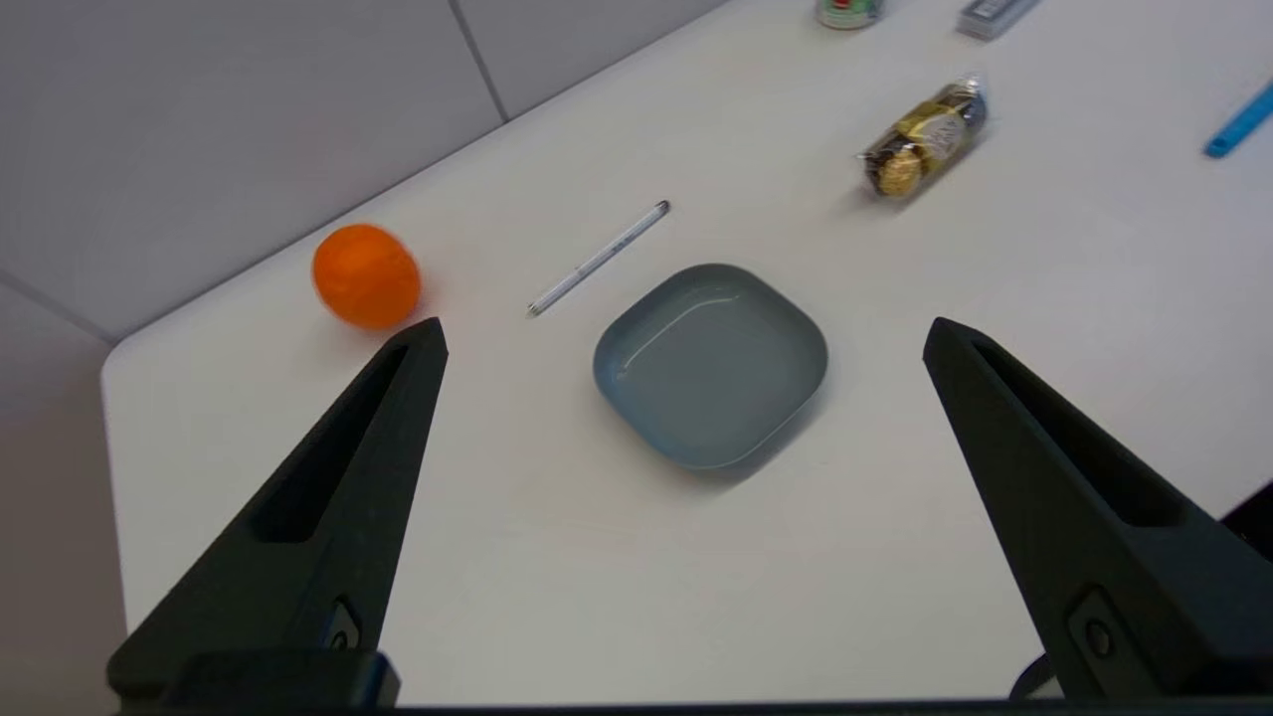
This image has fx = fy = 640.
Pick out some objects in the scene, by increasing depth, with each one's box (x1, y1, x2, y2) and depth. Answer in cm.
gray square plate: [594, 265, 827, 470]; 42.9 cm
orange ball: [312, 225, 421, 329]; 45.4 cm
gold wrapped chocolate pack: [859, 76, 987, 197]; 45.6 cm

